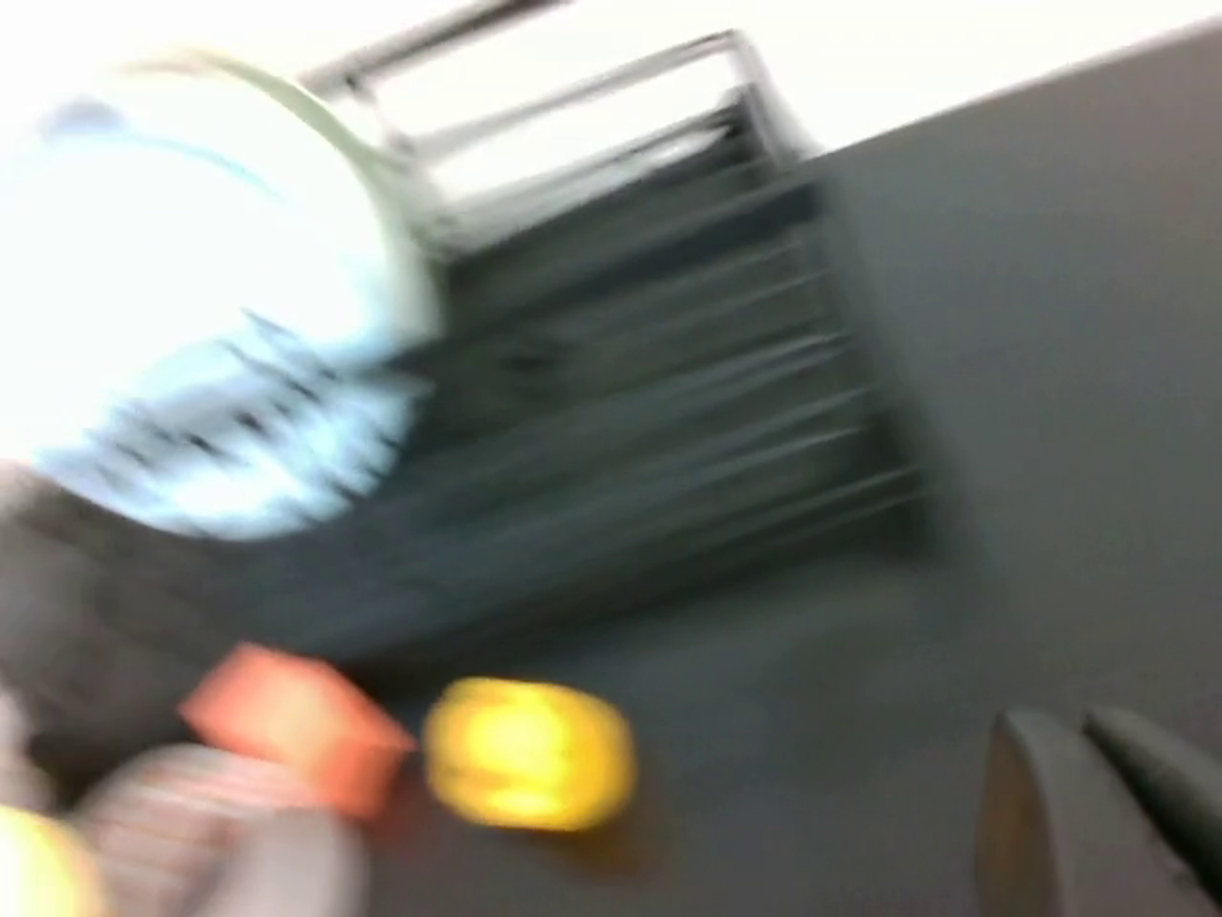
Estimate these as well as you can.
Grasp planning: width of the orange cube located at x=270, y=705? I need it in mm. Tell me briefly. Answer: Roughly 40 millimeters.
